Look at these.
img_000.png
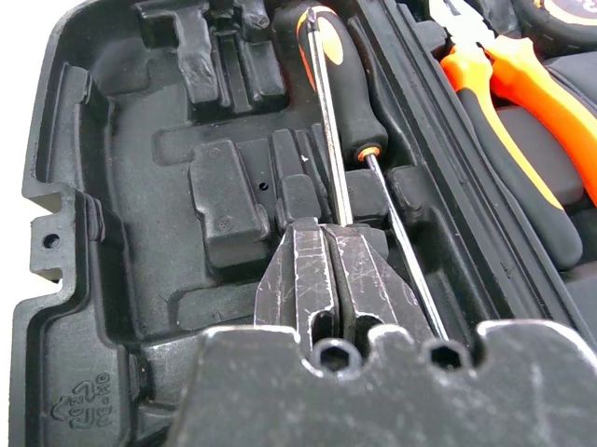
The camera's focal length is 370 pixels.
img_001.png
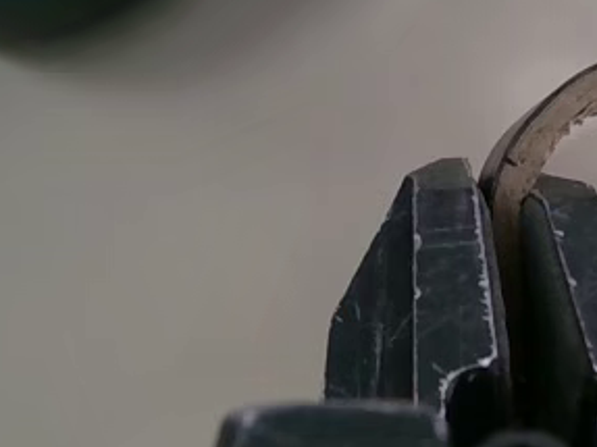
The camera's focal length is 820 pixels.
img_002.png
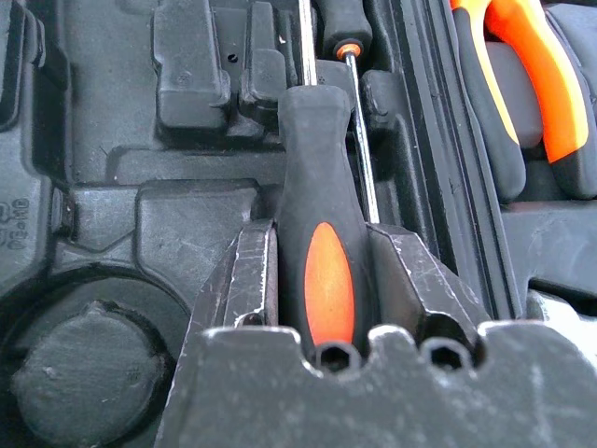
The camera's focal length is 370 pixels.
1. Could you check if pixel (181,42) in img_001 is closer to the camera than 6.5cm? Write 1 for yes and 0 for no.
0
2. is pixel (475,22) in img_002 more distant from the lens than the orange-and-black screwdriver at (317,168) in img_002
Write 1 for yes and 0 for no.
1
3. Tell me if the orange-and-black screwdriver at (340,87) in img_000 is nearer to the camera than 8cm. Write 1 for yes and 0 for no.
0
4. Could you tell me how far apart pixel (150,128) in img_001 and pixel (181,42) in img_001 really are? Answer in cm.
The 3D distance between pixel (150,128) in img_001 and pixel (181,42) in img_001 comes to 1.4cm.
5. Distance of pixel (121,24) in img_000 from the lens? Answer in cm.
In camera coordinates, pixel (121,24) in img_000 has a depth of 17.3cm.
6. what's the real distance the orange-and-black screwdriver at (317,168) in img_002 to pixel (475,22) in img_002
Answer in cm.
The segment joining the orange-and-black screwdriver at (317,168) in img_002 and pixel (475,22) in img_002 has a length of 10.3cm.
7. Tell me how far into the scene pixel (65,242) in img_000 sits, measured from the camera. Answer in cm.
Pixel (65,242) in img_000 is at a depth of 11.4cm.
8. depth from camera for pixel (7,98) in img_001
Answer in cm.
Measured from the camera, pixel (7,98) in img_001 is 12.8cm away.
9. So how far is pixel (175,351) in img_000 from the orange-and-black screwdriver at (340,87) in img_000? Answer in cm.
Measured in 3D, the distance from pixel (175,351) in img_000 to the orange-and-black screwdriver at (340,87) in img_000 is 11.6cm.
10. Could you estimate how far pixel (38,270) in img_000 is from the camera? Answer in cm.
The photo places pixel (38,270) in img_000 at a depth of 11.1cm.
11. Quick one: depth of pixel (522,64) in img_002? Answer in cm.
The estimated depth of pixel (522,64) in img_002 from the camera is 15.1cm.
